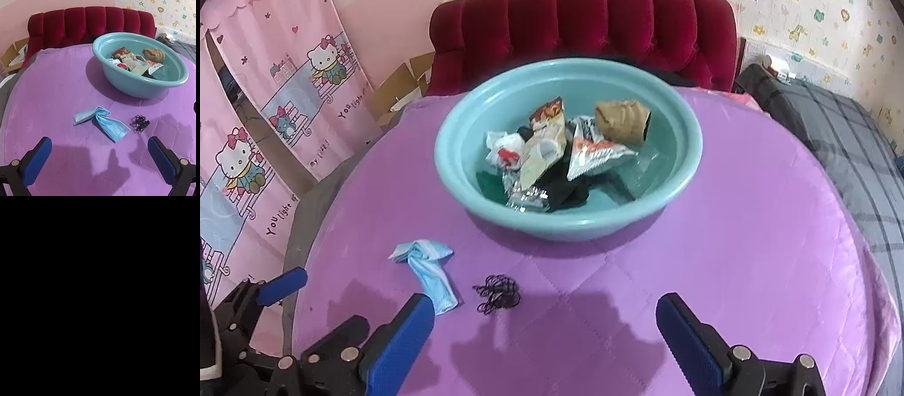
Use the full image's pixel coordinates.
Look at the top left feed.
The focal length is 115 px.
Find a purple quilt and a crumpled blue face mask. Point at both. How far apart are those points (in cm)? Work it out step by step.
Purple quilt: pixel (67, 80), depth: about 31.0 cm
Crumpled blue face mask: pixel (101, 122), depth: about 20.8 cm
Offset across the image: about 13.6 cm
Depth offset = 31.0 - 20.8 = 10.2 cm
Straight-line distance = sqrt(offset across the image^2 + depth offset^2) = sqrt(13.6^2 + 10.2^2) = 17.0 cm
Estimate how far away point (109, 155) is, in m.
0.202
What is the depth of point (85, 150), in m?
0.205
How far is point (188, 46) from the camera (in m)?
1.108
